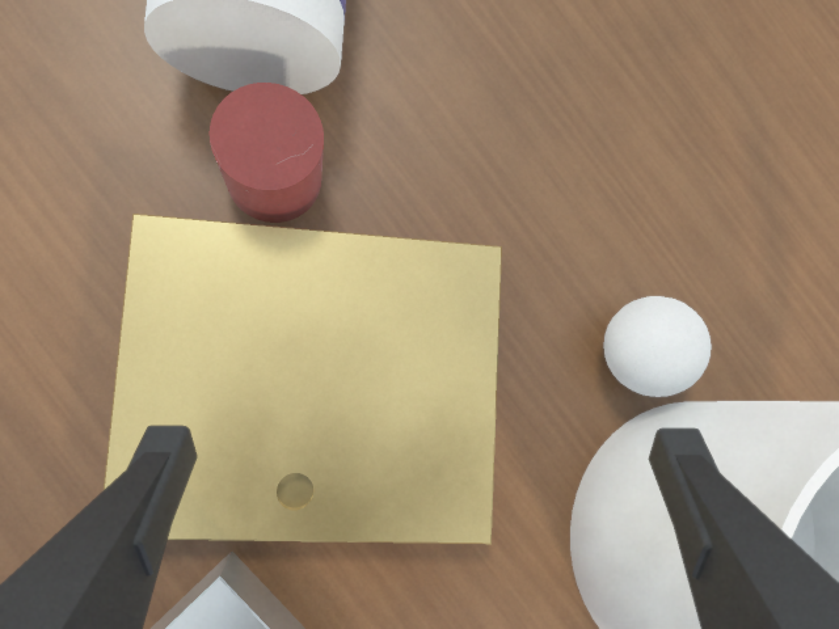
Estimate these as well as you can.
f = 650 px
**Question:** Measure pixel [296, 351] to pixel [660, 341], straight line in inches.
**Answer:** 4.5 inches

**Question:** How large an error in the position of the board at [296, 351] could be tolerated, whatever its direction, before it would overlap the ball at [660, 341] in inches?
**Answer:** 1.5 inches

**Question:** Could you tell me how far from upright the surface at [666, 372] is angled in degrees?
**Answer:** 52°

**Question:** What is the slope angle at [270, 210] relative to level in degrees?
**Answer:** 90°

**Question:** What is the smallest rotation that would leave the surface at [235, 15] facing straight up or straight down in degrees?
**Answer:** 90°

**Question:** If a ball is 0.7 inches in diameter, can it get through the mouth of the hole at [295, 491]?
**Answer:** no

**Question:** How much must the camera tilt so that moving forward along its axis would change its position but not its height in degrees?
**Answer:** 78°

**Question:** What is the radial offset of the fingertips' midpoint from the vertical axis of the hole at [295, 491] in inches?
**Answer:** 1.3 inches

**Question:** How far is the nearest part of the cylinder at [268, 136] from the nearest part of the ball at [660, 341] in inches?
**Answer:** 4.2 inches

